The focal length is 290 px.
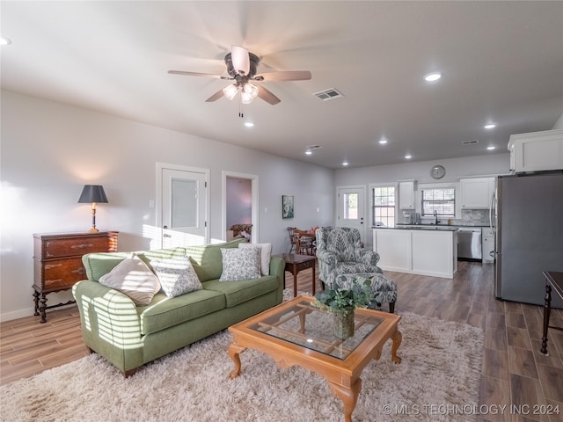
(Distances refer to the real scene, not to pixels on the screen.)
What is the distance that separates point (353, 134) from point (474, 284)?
3.31 meters

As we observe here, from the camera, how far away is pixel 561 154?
12.1ft

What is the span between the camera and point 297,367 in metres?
2.29

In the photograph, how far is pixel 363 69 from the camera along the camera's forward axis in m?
2.78

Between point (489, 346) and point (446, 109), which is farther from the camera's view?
point (446, 109)

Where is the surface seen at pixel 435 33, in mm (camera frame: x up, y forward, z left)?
(1369, 2207, -1186)

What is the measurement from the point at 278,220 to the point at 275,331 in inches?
202

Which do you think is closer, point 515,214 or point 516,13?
point 516,13

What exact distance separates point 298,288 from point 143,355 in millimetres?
2773

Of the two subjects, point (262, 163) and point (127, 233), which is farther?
point (262, 163)

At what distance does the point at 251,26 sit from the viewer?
211cm

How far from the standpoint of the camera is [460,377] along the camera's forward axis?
7.02 ft

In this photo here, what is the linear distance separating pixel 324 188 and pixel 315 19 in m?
7.13

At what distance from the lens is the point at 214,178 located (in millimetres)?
5570

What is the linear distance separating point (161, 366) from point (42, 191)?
2.78m

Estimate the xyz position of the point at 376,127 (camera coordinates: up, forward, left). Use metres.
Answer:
(1.38, 4.76, -1.59)

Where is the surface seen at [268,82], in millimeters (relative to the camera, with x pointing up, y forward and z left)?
(1408, 3121, 139)

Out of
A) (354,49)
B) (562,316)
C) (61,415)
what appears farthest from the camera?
(562,316)

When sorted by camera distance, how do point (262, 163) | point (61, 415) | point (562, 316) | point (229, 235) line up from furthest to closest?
point (229, 235)
point (262, 163)
point (562, 316)
point (61, 415)

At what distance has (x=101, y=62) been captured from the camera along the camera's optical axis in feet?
8.66

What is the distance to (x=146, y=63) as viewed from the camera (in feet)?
8.70

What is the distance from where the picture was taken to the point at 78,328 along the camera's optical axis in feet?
10.3

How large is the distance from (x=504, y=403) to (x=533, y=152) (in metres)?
3.43
